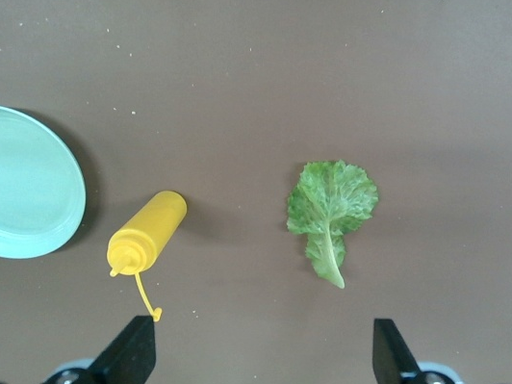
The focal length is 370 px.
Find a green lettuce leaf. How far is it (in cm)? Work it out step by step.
Pixel: (333, 198)
Opposite edges: (310, 258), (347, 164)
Span in the image = sqrt((347 - 310)^2 + (258 - 164)^2) = 101 px
True span ≈ 13.6 cm
Distance from the camera = focal length * true span / span in the image = 370 * 13.6 / 101 = 49.8 cm
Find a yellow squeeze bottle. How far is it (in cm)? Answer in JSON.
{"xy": [134, 247], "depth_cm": 34.8}
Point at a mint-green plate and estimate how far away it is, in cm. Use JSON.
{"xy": [34, 194], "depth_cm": 48.3}
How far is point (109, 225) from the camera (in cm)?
50.5
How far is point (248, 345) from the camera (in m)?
0.574
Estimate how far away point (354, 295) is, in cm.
55.2
